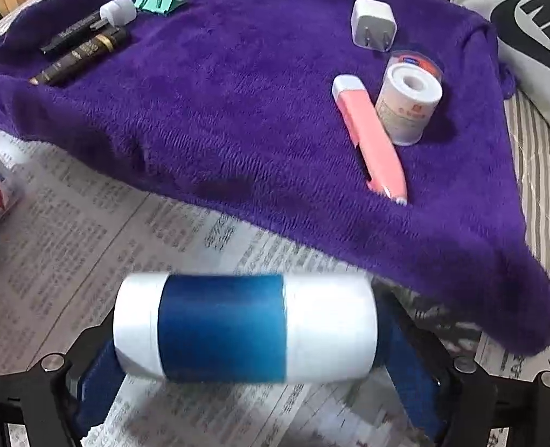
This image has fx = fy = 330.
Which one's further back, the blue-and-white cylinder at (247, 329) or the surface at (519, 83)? The surface at (519, 83)
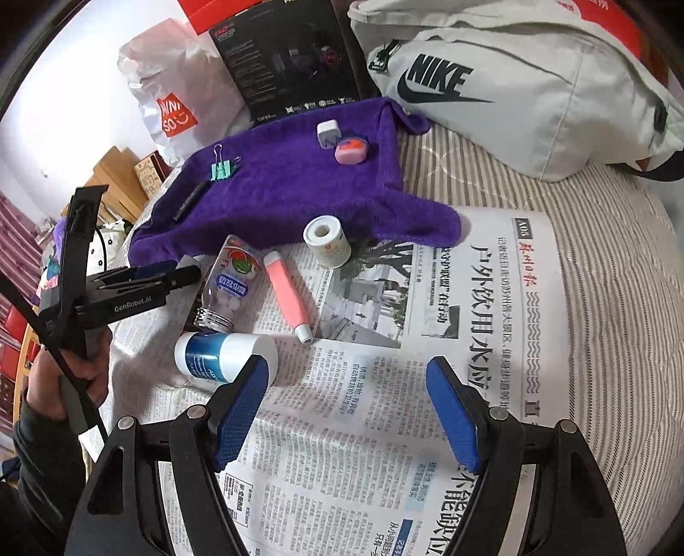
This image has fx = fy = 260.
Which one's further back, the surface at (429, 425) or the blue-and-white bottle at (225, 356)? The blue-and-white bottle at (225, 356)
